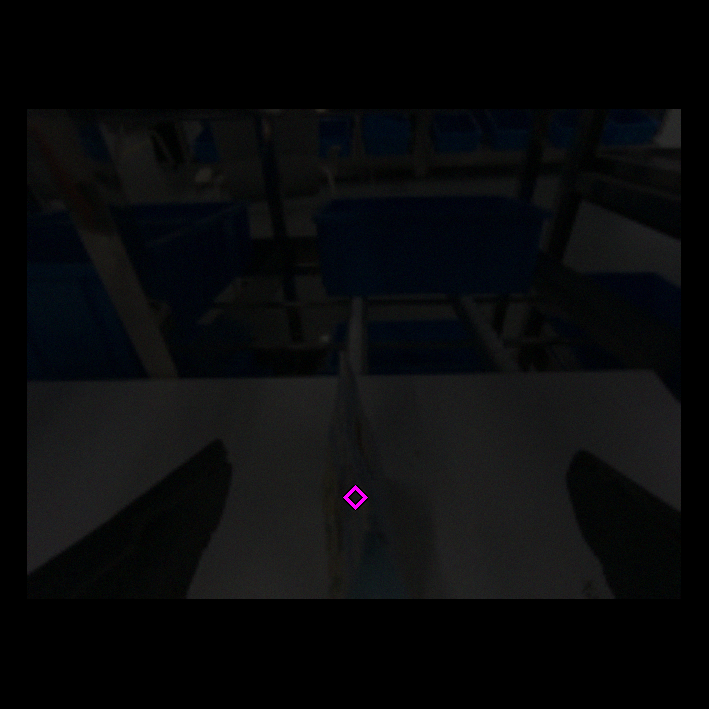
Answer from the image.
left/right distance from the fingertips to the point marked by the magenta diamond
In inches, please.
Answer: Left by 0.6 inches
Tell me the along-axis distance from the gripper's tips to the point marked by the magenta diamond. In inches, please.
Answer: 3.0 inches
